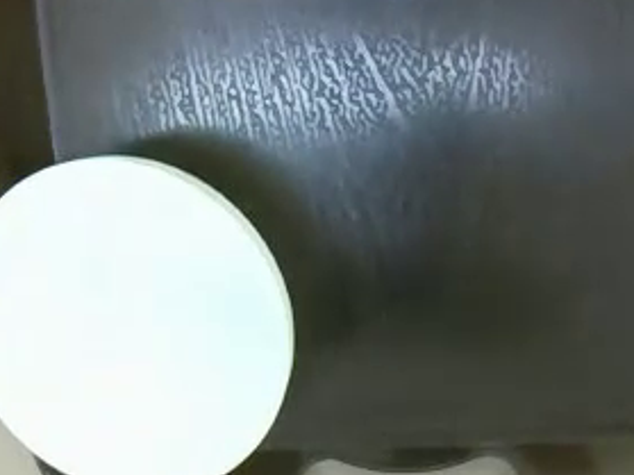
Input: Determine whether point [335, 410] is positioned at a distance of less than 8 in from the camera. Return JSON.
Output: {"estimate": false}
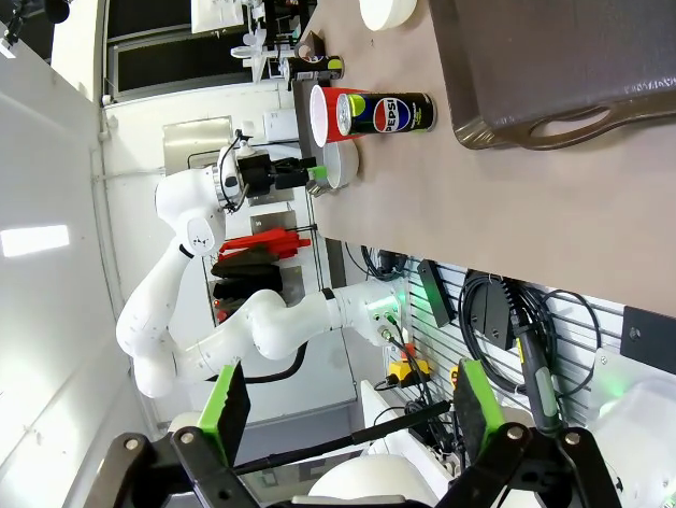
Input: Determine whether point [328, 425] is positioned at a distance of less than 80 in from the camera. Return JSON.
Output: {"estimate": false}
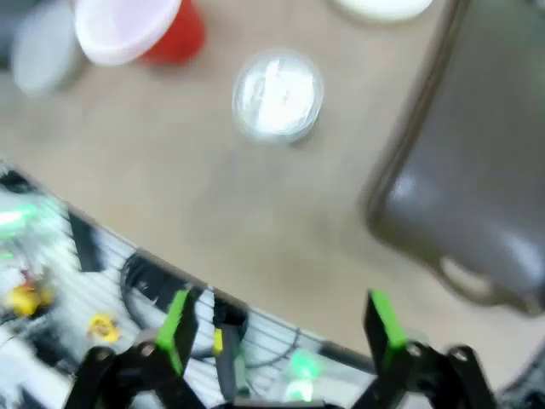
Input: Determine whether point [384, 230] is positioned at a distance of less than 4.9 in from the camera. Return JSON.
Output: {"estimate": false}
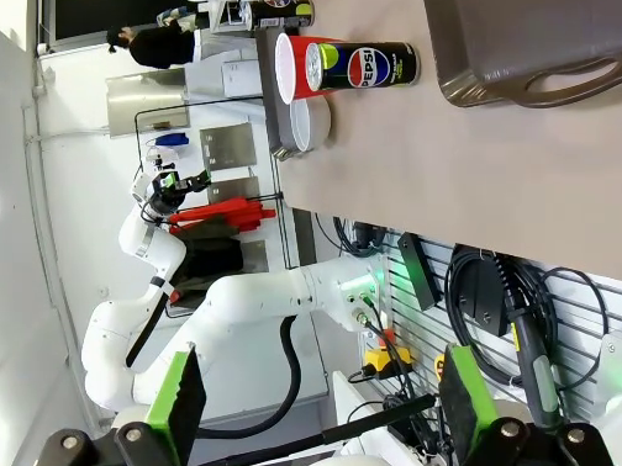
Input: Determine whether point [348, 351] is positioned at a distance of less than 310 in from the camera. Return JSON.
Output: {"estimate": true}
